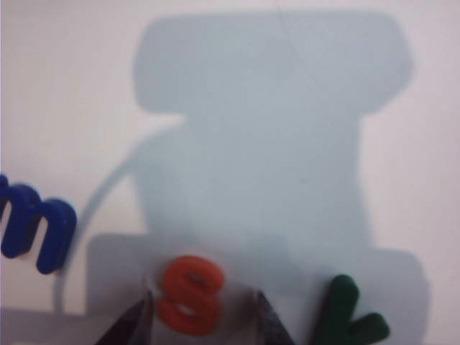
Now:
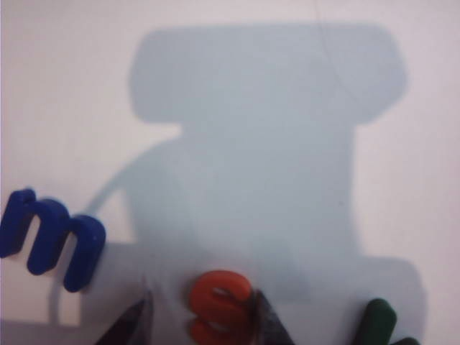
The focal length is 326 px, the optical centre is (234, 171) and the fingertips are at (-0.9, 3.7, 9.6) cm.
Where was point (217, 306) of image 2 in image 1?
[187, 290]
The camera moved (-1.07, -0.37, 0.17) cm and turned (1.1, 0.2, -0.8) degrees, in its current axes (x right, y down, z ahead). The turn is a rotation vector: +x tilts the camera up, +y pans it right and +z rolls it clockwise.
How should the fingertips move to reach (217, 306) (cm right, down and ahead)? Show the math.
Same point in image 1: (187, 290)
Lens distortion: small
Without the rotation = (187, 290) rotated by (-1.1, -0.2, 0.8) degrees = (184, 297)
Shift in x = 184 - 217 = -33 px
Pixels from centre = 184 - 234 = -50 px
Depth = (focal length * move right - pixels from centre * move ahead) / shift = (326 * (-1.07) - (-50) * 0.17) / (-33) = (-348.82 - (-8.5)) / (-33) = -340.32 / (-33) = 10.3 cm
Right of the camera = (x - centre x) * depth / focal length = (217 - 234) * 10.3 / 326 = -0.5 cm
Down from the camera = (y - centre y) * depth / focal length = (306 - 171) * 10.3 / 326 = 4.3 cm
From the fingertips = (right, down, depth) - fingertips = (-0.5, 4.3, 10.3) - (-0.9, 3.7, 9.6) = (0.4, 0.6, 0.7) cm
Between the fingers? yes
